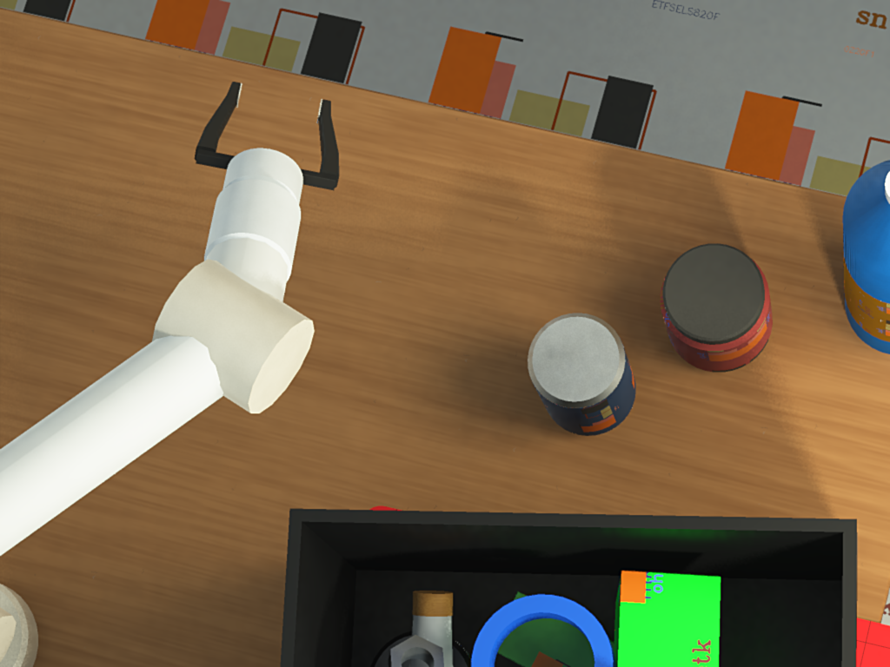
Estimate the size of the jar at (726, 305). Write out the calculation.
Physical span ≈ 8.2 cm
Edges: (663, 318), (769, 297)
Span in the image = √((769 - 663)² + (318 - 297)²) = 108 px
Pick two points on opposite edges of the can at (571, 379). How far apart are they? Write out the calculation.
Physical span ≈ 7.1 cm
Edges: (540, 395), (625, 353)
Span in the image = √((625 - 540)² + (395 - 353)²) = 95 px
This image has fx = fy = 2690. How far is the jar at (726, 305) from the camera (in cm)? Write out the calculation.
Distance from the camera = focal length · physical span / span in the image = 2690 · 8.2 / 108 = 204.2 cm
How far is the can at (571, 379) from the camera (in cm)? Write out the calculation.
Distance from the camera = focal length · physical span / span in the image = 2690 · 7.1 / 95 = 201.0 cm
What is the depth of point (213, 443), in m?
2.170
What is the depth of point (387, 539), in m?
1.975
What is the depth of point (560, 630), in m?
2.003
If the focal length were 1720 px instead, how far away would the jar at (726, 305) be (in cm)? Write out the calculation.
Distance from the camera = focal length · physical span / span in the image = 1720 · 8.2 / 108 = 130.6 cm
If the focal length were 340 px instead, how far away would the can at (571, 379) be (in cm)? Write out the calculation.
Distance from the camera = focal length · physical span / span in the image = 340 · 7.1 / 95 = 25.4 cm
